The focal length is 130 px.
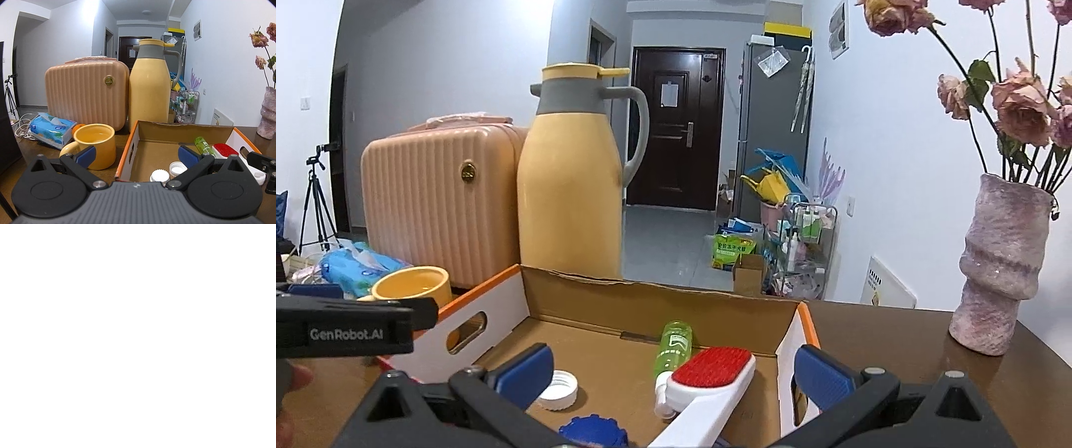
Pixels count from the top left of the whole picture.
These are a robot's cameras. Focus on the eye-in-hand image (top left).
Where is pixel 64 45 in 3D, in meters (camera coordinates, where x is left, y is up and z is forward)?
(1.621, 1.522, 2.199)

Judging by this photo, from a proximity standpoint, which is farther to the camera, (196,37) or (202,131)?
(196,37)

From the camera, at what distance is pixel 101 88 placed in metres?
0.365

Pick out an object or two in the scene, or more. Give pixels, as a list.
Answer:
- cardboard box (128, 151)

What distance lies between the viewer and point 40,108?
2.750 m

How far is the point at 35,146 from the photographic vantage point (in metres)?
0.309

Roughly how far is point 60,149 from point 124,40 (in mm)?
4636

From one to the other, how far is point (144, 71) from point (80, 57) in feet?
8.235

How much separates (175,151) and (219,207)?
0.323 m

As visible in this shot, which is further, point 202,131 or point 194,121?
point 194,121

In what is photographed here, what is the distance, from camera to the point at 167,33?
242.8cm

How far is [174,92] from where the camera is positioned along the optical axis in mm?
2470

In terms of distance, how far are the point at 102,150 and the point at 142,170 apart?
0.102 meters

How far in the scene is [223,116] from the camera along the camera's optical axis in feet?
3.678

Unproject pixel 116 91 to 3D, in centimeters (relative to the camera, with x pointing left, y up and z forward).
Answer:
(6.2, 6.7, 36.8)

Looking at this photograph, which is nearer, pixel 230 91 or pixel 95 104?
pixel 95 104

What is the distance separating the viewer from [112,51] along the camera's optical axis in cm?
363.5

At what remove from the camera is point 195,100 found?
73.36 inches
